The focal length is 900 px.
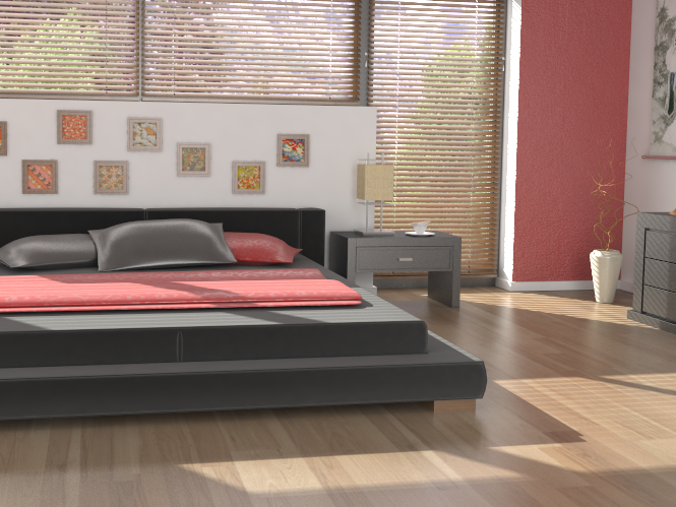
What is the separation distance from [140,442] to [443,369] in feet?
3.61

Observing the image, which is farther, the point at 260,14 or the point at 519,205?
the point at 519,205

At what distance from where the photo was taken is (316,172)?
18.3 ft

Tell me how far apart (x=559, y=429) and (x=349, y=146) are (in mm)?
2836

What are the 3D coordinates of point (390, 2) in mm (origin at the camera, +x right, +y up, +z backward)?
(345, 1643, -5867)

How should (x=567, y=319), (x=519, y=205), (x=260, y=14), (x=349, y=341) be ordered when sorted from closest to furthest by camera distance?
1. (x=349, y=341)
2. (x=567, y=319)
3. (x=260, y=14)
4. (x=519, y=205)

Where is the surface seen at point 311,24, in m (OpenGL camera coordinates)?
(-0.17, 1.48, -5.76)

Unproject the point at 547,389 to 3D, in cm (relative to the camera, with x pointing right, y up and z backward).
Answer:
(83, -54, -368)

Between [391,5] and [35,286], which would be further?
[391,5]

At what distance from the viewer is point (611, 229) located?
5.70 metres

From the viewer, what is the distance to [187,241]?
464 cm

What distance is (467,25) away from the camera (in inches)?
238

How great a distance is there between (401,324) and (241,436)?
0.76 m

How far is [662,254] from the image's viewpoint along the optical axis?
4963 mm

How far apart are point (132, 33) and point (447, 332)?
104 inches

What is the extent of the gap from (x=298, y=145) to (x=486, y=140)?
56.6 inches

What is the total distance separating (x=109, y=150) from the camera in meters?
5.24

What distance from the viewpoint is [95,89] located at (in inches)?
216

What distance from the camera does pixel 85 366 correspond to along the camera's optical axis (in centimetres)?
307

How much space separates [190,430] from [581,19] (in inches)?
168

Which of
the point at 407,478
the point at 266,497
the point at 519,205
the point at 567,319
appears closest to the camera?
the point at 266,497

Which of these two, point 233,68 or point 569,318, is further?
point 233,68

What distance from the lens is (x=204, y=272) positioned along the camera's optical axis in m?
4.21
